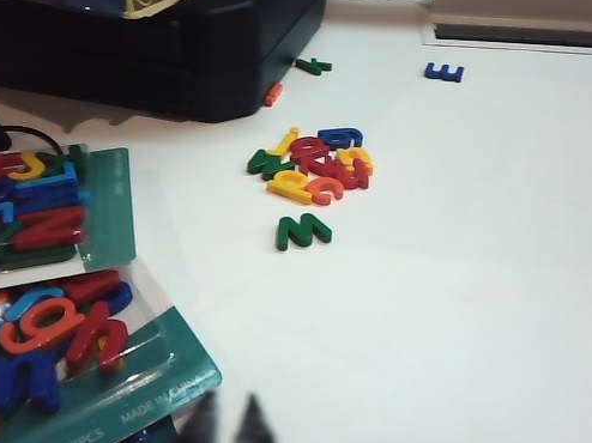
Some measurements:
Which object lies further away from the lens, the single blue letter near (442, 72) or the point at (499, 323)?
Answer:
The single blue letter near (442, 72), it's more distant.
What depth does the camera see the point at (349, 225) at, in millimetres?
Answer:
325 millimetres, roughly.
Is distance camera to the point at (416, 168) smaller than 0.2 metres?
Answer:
Nope.
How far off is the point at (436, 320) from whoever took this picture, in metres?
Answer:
Looks like 0.271 metres.
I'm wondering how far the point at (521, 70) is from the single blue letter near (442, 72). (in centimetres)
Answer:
Roughly 7.9 centimetres.
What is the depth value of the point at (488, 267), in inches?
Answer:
About 11.8 inches from the camera.
